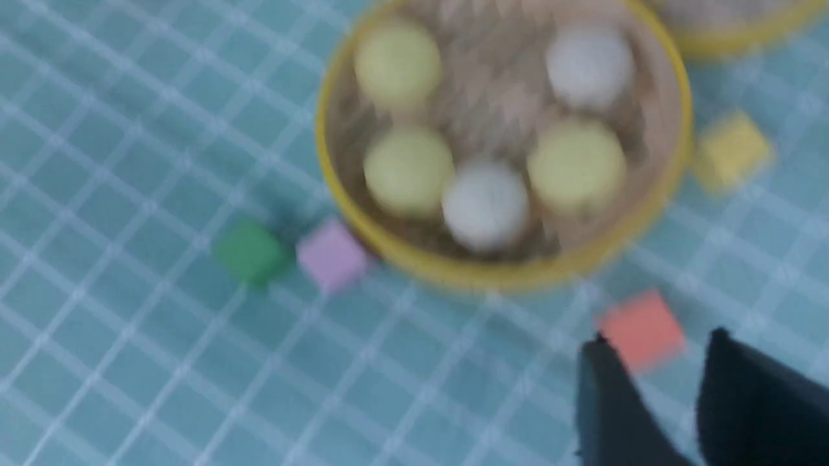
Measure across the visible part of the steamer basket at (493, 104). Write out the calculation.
Actual size ≈ 22.6 cm
Opposite edges: (318, 145), (690, 145)
Size in pixels = 690 - 318 = 372 px
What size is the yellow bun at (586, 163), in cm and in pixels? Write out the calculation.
Actual size ≈ 5.9 cm
Opposite edges: (529, 177), (623, 155)
Size in pixels = √((623 - 529)² + (177 - 155)²) = 97 px
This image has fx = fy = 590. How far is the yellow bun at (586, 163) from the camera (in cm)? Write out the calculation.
Depth = focal length · actual size / size in pixels = 590 · 5.9 / 97 = 35.9 cm
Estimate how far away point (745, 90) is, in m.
0.402
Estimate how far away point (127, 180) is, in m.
0.501
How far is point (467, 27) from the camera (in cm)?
43.2
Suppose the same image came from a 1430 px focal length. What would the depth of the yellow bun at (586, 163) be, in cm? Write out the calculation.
Depth = focal length · actual size / size in pixels = 1430 · 5.9 / 97 = 87.0 cm
